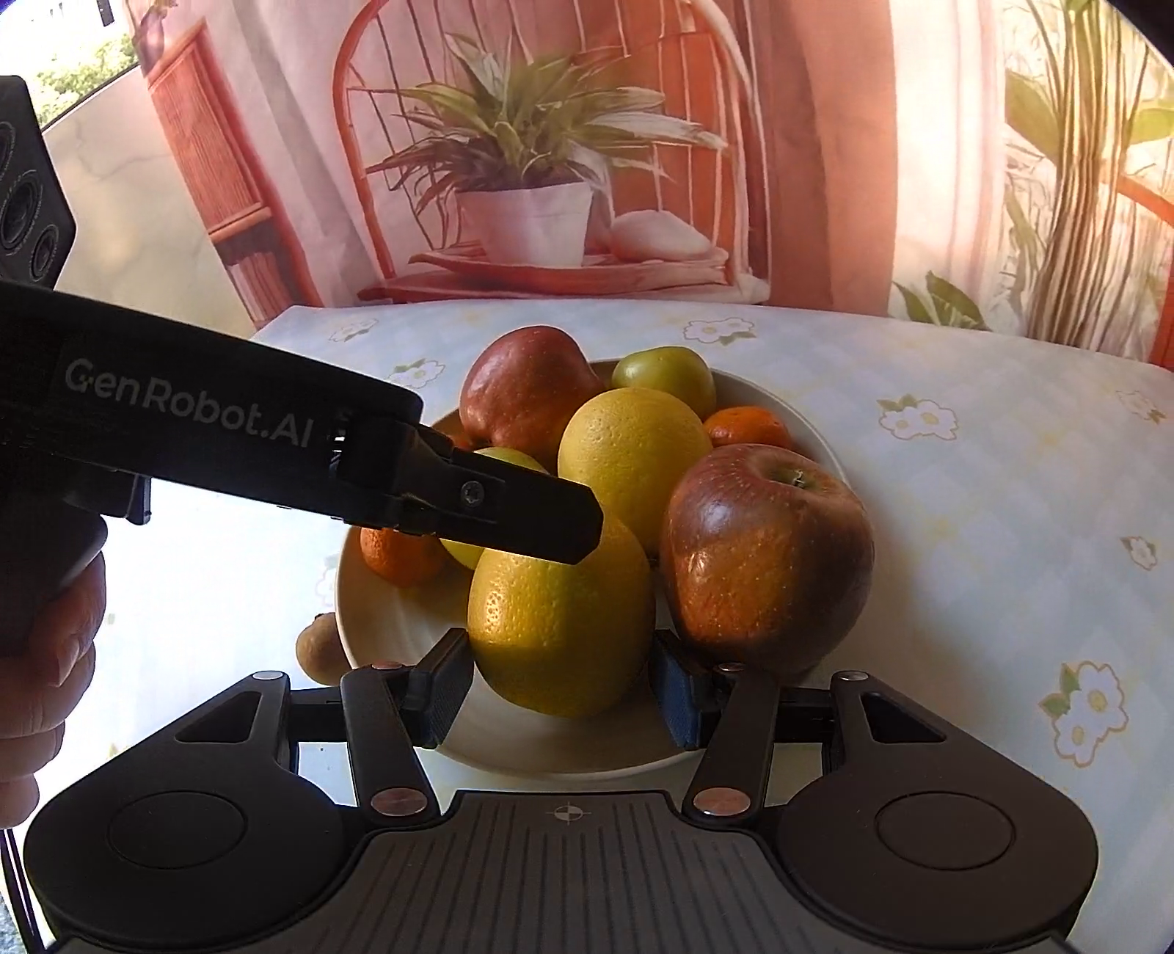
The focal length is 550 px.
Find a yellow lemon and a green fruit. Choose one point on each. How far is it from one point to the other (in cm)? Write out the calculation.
Yellow lemon: at (560, 637), depth ≈ 11.6 cm
Green fruit: at (674, 369), depth ≈ 21.0 cm
Gap in the image plane ≈ 9.5 cm
Depth gap = 21.0 − 11.6 = 9.4 cm
Straight-line distance = √(gap in the image plane² + depth gap²) = √(9.5² + 9.4²) = 13.4 cm
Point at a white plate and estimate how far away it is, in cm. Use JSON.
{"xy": [393, 624], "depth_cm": 19.9}
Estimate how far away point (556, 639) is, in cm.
11.6
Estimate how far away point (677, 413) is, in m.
0.175
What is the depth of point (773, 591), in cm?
11.2
